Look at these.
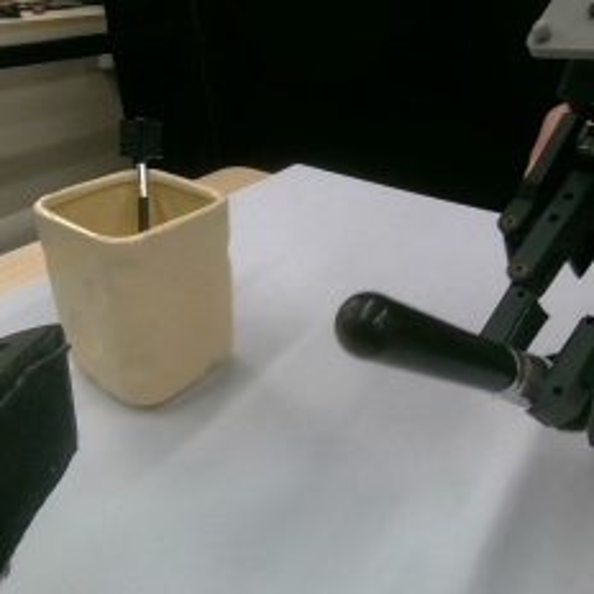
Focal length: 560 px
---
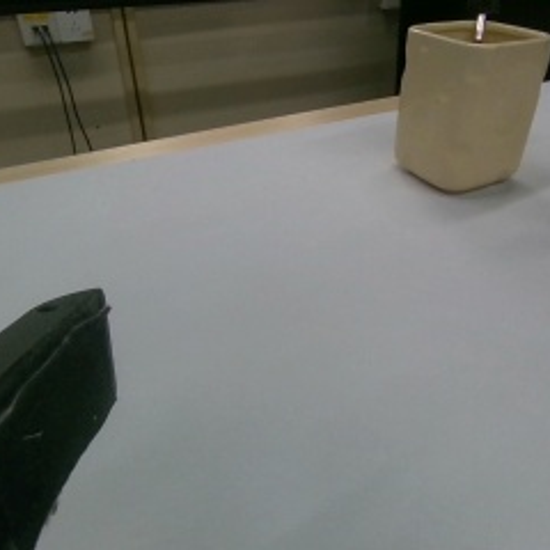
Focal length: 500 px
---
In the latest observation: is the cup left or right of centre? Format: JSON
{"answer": "right"}
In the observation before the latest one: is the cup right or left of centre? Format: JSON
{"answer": "left"}
